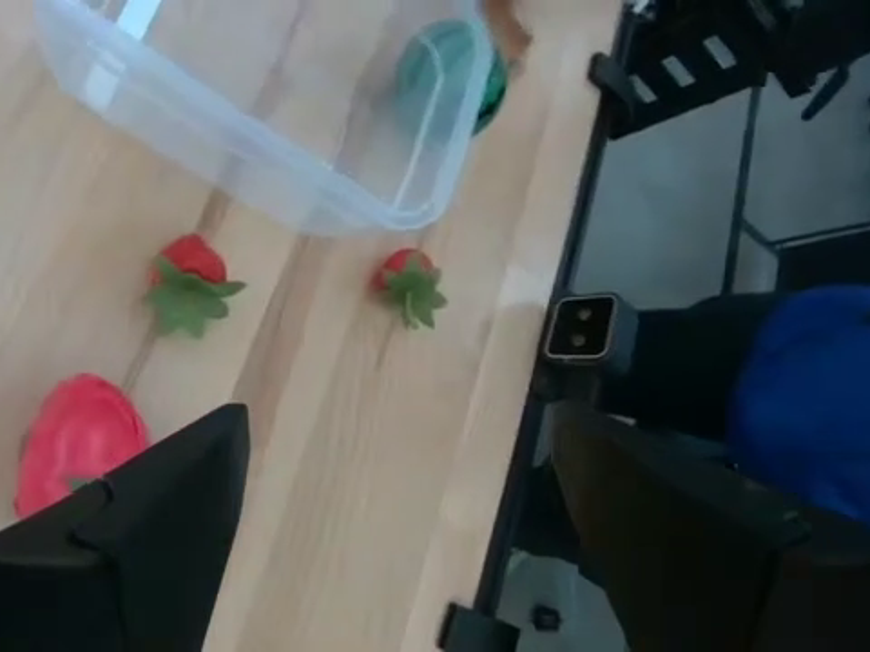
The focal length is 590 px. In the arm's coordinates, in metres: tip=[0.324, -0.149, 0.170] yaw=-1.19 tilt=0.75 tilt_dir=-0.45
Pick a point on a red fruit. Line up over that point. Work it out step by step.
Red fruit: pixel (87, 428)
Going straight down, the gripper lands at: (151, 420)
Gap right in the picture: about -0.030 m
Gap up in the picture: about -0.002 m
Picture right, in the arm's axes = (cos(yaw), sin(yaw)) = (cos(-1.19), sin(-1.19)) = (0.372, -0.928)
Picture up, in the arm's axes = (-sin(yaw), cos(yaw)) = (0.928, 0.372)
Move = gap right * picture right + gap up * picture up = -0.030 * (0.372, -0.928) + (-0.002) * (0.928, 0.372) = (-0.013, 0.027) m
Target = tip + move = (0.324, -0.149) + (-0.013, 0.027) = (0.311, -0.122) m
Distance to move = sqrt((-0.013)^2 + 0.027^2) = 0.030 m
Lined up to begin with (within 0.02 m)? 0.030 >= 0.02, so no
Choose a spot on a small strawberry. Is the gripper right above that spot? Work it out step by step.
Small strawberry: pixel (406, 279)
Going straight down, the gripper lands at: (151, 420)
Gap right in the picture: about 0.119 m
Gap up in the picture: about 0.071 m
Picture right, in the arm's axes = (cos(yaw), sin(yaw)) = (cos(-1.19), sin(-1.19)) = (0.372, -0.928)
Picture up, in the arm's axes = (-sin(yaw), cos(yaw)) = (0.928, 0.372)
Move = gap right * picture right + gap up * picture up = 0.119 * (0.372, -0.928) + 0.071 * (0.928, 0.372) = (0.110, -0.084) m
Target = tip + move = (0.324, -0.149) + (0.110, -0.084) = (0.434, -0.233) m
Distance to move = sqrt(0.110^2 + (-0.084)^2) = 0.138 m
Lined up (within 0.02 m)? 0.138 >= 0.02, so no
